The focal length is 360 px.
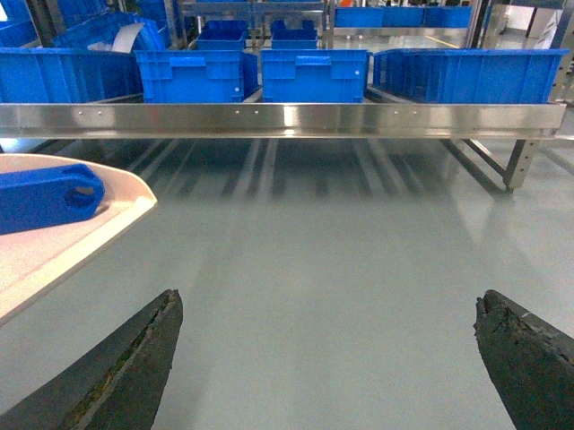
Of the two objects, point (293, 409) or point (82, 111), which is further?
point (82, 111)

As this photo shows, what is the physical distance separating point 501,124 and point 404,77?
48.4cm

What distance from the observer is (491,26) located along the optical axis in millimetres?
1539

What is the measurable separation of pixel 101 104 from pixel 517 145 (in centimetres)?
135.9

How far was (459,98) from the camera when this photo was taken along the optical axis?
1.062 metres

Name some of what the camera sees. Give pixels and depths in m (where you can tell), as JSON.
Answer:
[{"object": "rail", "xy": [287, 119]}, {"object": "tray", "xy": [63, 246], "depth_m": 0.278}]

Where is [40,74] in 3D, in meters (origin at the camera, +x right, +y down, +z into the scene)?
(-0.724, -0.422, 1.013)

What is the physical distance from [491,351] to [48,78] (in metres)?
1.281

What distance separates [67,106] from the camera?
0.996 meters

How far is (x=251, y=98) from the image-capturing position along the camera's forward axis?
1204 mm

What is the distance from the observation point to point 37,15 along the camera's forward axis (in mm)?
1483

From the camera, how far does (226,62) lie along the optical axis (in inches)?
42.28

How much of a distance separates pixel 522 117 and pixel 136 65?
1.345 metres

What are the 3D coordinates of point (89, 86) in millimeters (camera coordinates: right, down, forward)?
(-619, -411, 1070)

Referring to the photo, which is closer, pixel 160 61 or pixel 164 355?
pixel 164 355

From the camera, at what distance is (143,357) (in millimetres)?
78

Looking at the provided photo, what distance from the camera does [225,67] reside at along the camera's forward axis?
1.080 m

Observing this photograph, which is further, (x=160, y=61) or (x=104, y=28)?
(x=104, y=28)
